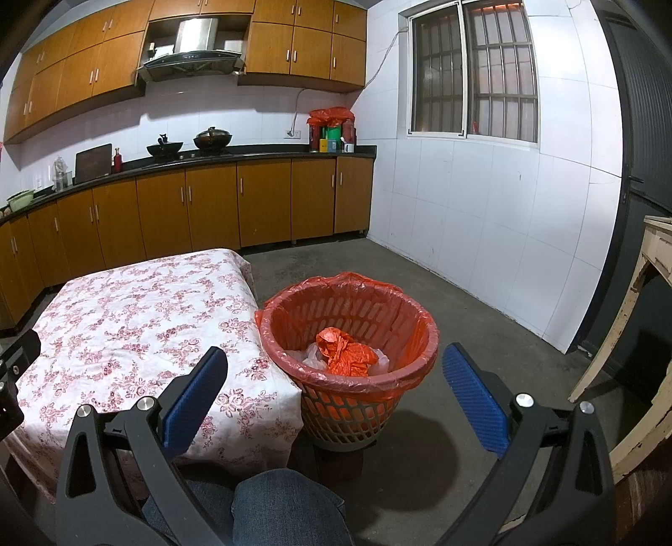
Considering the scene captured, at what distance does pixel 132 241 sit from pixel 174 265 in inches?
53.75

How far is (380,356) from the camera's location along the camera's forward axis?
481mm

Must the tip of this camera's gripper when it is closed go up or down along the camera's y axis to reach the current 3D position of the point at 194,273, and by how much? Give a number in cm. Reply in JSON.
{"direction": "up", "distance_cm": 3.7}

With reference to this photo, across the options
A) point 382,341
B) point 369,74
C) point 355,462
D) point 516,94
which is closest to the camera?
point 382,341

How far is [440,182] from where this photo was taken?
1.55m

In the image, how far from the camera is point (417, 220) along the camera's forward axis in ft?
5.93

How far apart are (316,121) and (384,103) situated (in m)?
0.67

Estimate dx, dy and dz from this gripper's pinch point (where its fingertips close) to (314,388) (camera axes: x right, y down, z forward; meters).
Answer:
(-0.027, 0.105, 0.169)

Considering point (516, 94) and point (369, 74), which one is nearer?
point (516, 94)

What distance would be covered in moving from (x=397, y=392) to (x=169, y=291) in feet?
1.52

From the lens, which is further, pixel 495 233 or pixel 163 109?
pixel 163 109

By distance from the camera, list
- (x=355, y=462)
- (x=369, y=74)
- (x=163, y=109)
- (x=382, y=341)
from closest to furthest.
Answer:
(x=382, y=341)
(x=355, y=462)
(x=163, y=109)
(x=369, y=74)

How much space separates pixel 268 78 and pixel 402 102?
1.14 meters

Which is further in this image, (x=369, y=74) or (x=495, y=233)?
(x=369, y=74)

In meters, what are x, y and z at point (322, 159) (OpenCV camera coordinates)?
(-0.103, -0.888, 1.893)

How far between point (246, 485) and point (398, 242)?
200.0 cm

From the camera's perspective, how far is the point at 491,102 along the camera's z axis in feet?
3.95

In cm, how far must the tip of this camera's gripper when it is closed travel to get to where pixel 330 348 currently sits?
33.8

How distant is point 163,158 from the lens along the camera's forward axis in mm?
1509

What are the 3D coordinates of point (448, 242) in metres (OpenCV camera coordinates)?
(0.748, -0.204, 1.599)

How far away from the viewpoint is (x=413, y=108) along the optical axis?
1.70 meters

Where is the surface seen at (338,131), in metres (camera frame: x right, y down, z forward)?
(0.030, -1.314, 2.145)

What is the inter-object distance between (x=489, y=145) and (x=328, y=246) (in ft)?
4.81

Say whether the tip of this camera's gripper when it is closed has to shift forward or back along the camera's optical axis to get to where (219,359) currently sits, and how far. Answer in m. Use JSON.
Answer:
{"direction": "back", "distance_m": 0.028}

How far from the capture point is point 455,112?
1.48 m

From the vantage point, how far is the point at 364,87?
6.436 feet

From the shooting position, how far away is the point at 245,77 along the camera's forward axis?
5.257 feet
